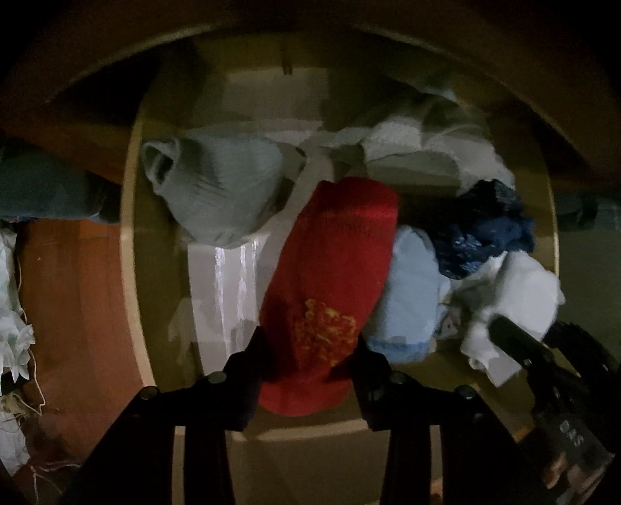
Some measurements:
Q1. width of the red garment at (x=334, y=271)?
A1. 1.9 inches

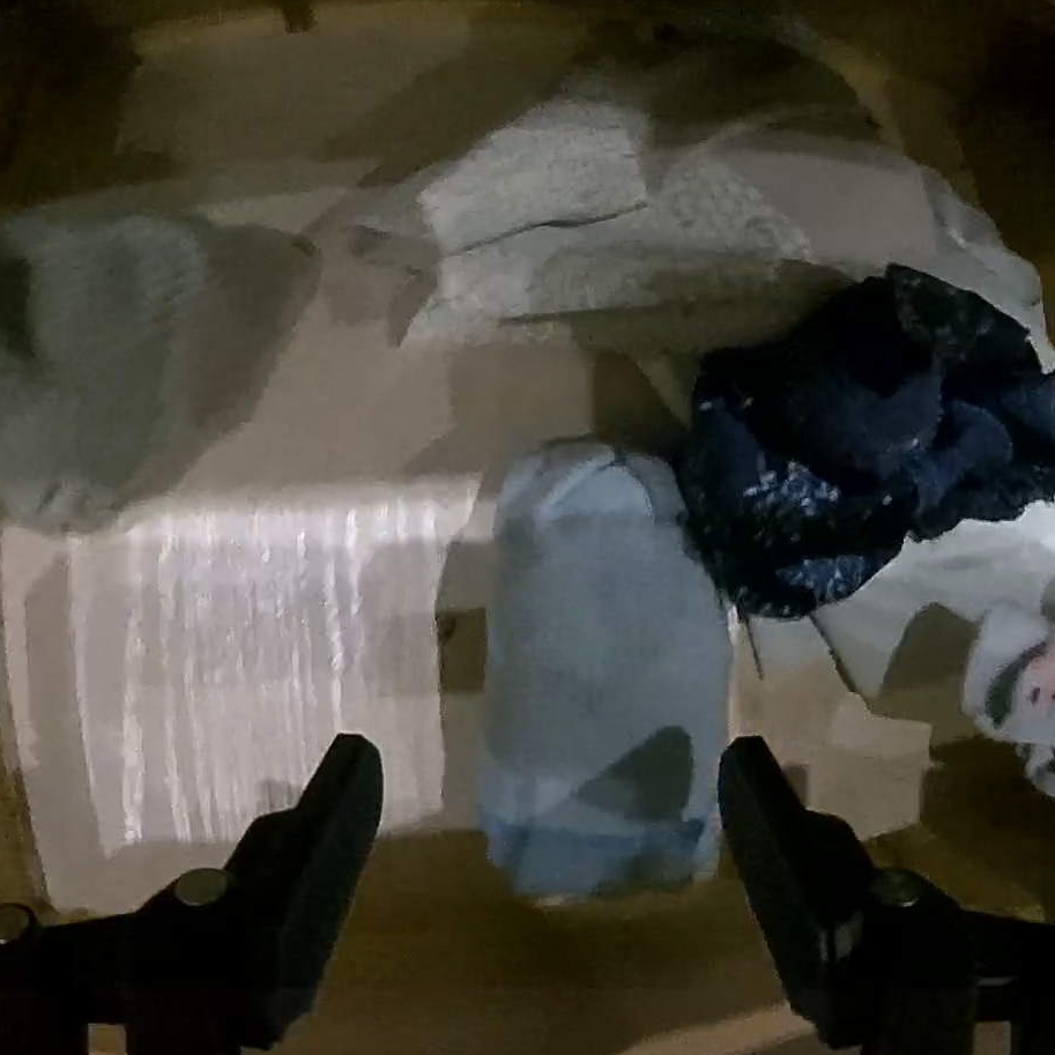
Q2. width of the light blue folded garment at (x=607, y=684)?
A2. 2.1 inches

